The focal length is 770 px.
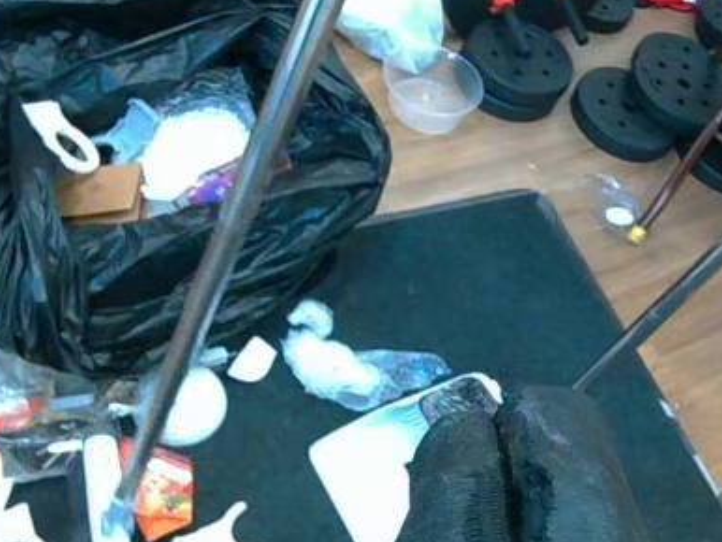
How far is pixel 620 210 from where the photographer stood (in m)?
1.145

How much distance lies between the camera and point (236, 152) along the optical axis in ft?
2.904

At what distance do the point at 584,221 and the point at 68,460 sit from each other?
2.546ft

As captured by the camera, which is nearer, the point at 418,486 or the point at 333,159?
the point at 418,486

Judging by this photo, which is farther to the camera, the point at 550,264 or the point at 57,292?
the point at 550,264

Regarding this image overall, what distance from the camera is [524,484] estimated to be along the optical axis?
0.237ft

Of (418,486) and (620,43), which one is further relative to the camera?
(620,43)

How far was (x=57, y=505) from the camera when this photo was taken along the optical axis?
0.756 m

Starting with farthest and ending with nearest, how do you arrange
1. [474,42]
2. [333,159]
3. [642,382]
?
[474,42], [642,382], [333,159]

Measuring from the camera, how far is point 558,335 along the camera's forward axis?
99.7cm

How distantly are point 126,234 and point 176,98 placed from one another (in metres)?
0.211

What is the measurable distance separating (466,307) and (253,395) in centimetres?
30.8

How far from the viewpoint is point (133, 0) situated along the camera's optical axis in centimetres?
83.8

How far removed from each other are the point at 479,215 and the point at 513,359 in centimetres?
23.4

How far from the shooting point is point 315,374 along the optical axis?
2.788 ft

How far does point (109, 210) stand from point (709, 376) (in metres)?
0.827

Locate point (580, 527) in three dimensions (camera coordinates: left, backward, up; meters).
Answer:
(-0.020, -0.064, -0.023)

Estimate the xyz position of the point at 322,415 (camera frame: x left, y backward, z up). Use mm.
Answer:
(39, -856, -164)

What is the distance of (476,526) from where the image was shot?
0.070 meters

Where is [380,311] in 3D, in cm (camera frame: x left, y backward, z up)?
(-3.0, -96.2, -5.1)

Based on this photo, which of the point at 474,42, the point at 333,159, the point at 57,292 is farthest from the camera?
the point at 474,42

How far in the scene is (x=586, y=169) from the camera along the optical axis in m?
1.197

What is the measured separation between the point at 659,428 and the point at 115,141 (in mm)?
762
